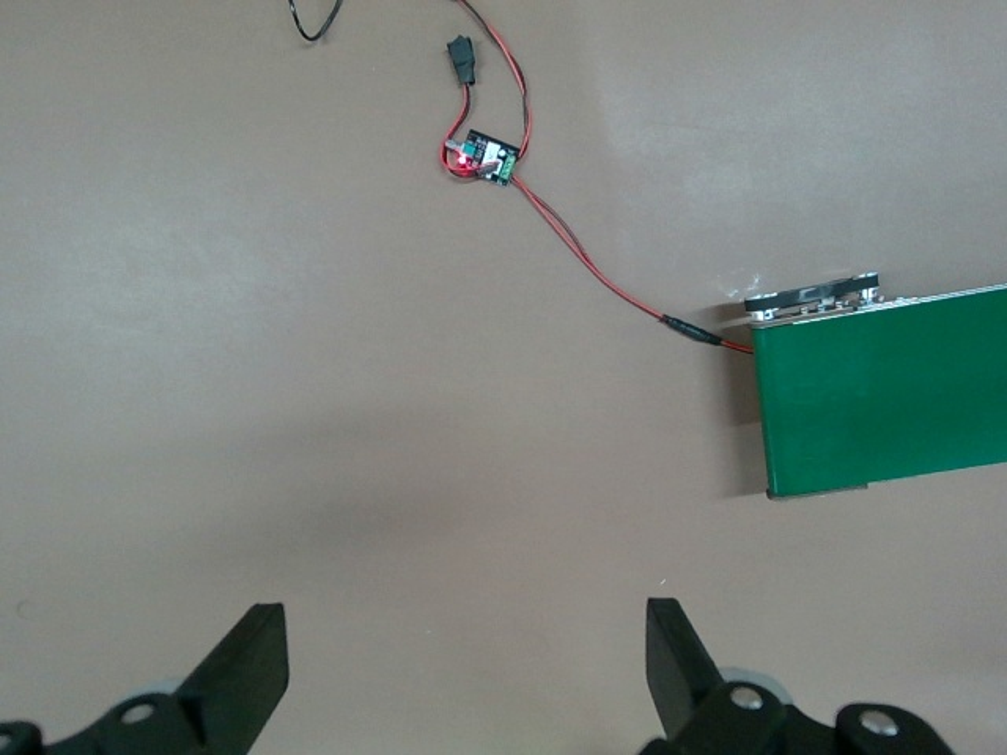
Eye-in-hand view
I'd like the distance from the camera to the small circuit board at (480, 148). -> Approximately 543 mm.
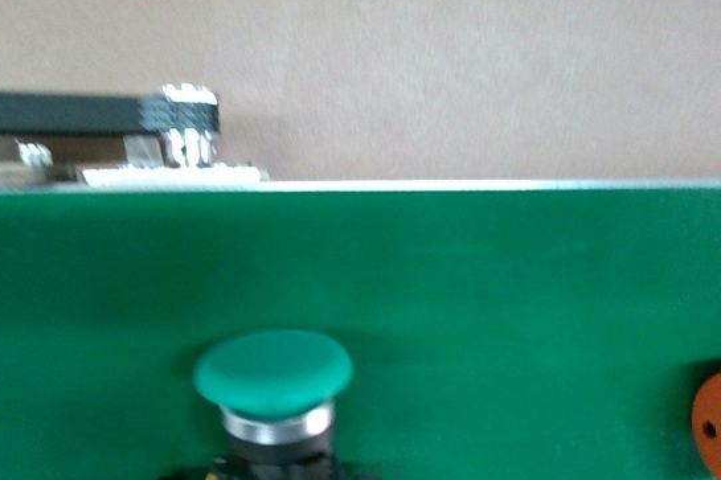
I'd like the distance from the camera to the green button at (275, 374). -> Approximately 129 mm.
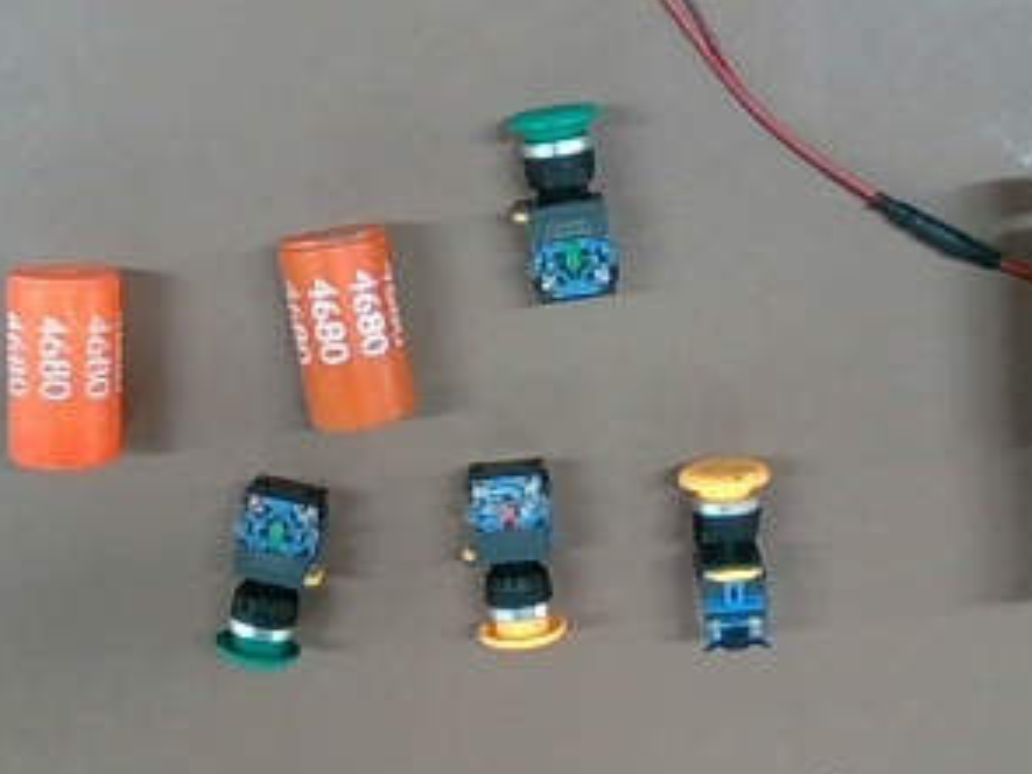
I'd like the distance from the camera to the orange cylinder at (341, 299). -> Approximately 548 mm.
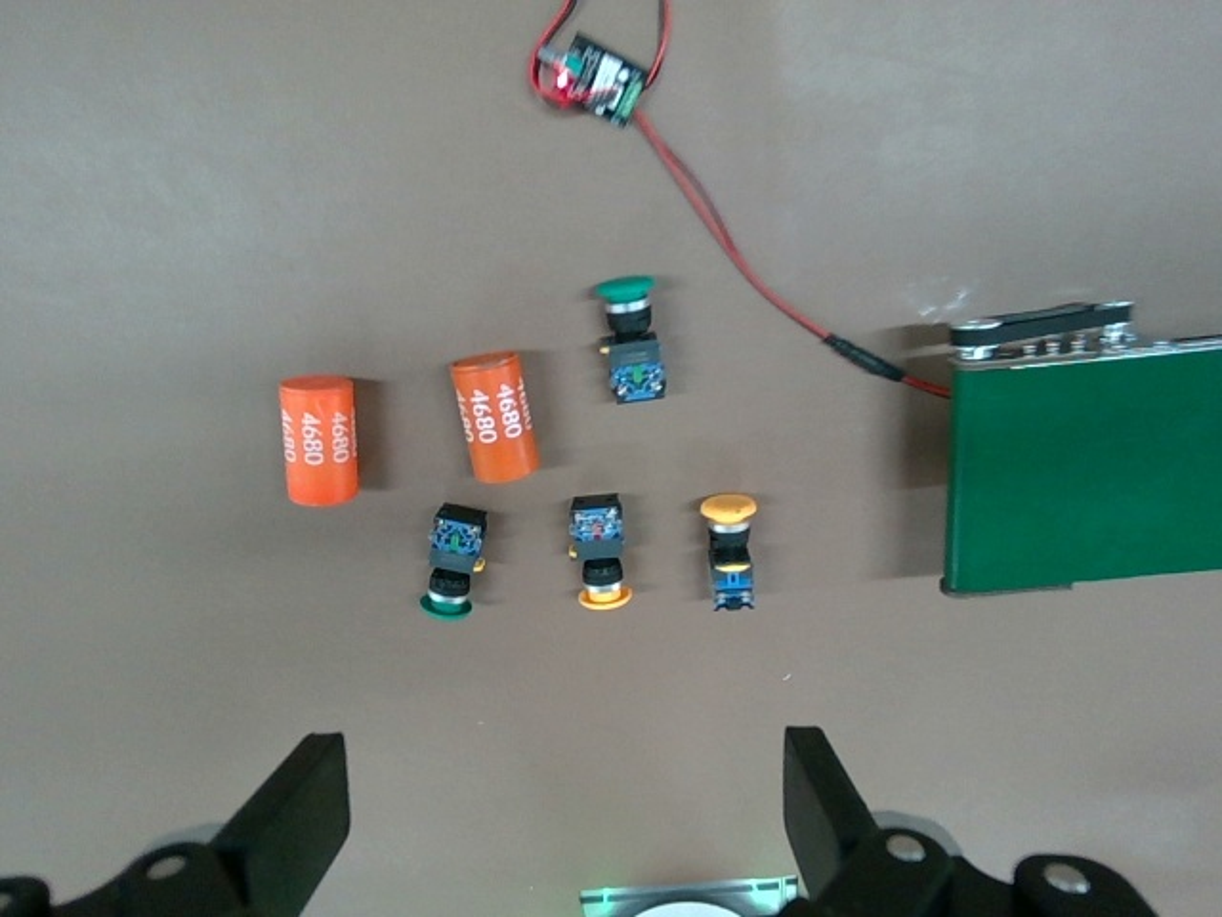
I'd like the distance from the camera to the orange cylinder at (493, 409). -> Approximately 475 mm.
